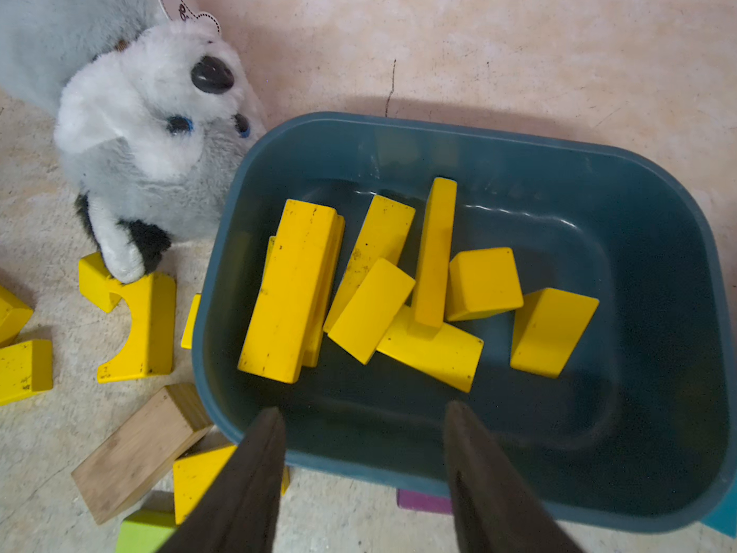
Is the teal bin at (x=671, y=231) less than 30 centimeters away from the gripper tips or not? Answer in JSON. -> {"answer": true}
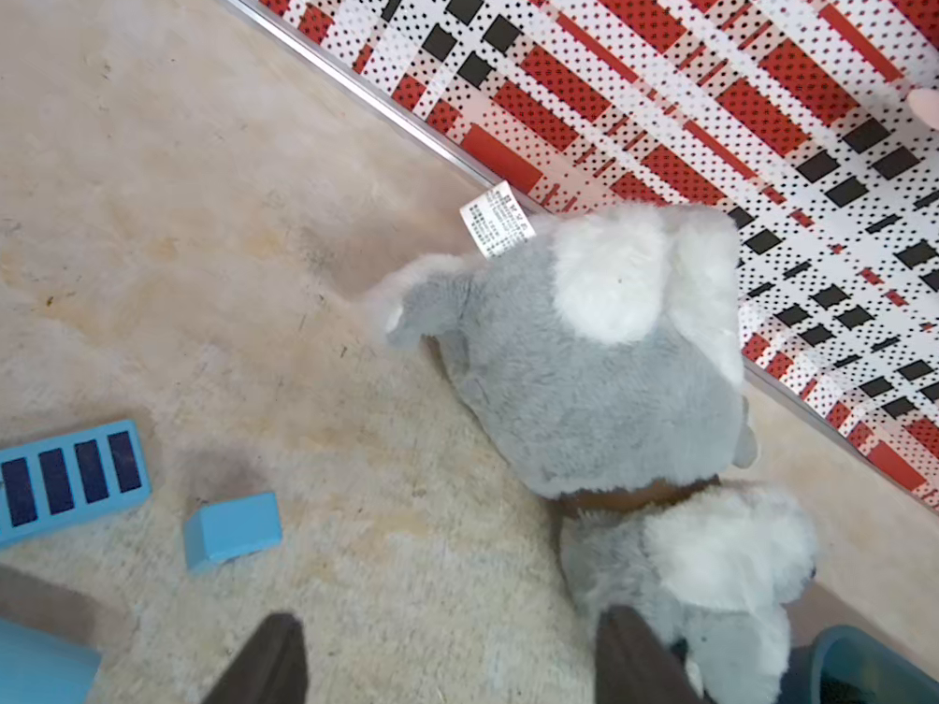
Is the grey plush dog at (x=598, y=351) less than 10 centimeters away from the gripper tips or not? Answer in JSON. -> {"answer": false}
